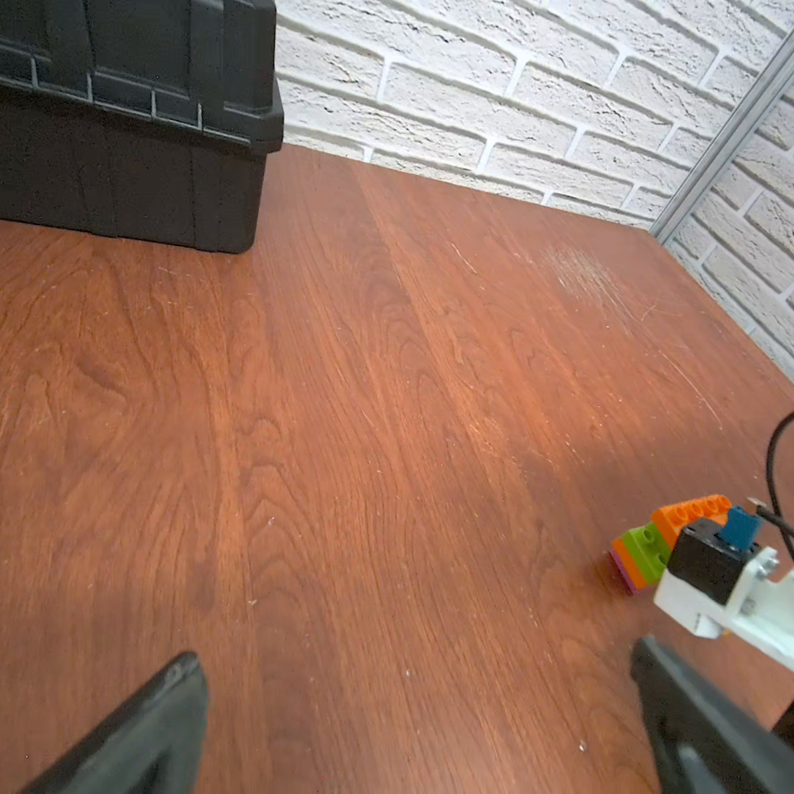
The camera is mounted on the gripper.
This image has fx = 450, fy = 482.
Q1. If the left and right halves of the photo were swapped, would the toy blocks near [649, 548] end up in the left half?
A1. yes

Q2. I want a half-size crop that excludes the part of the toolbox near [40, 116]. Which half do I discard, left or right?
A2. left

